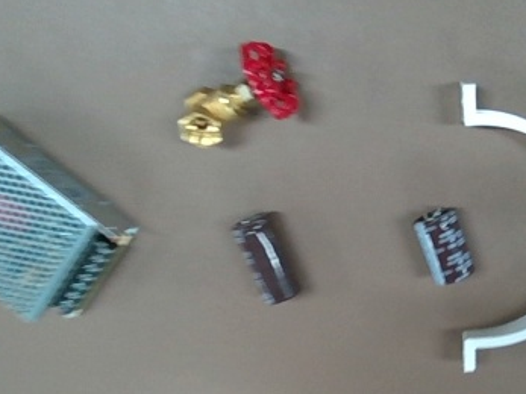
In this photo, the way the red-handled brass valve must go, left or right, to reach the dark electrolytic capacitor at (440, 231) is right.
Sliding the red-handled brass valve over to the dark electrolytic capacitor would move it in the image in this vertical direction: down.
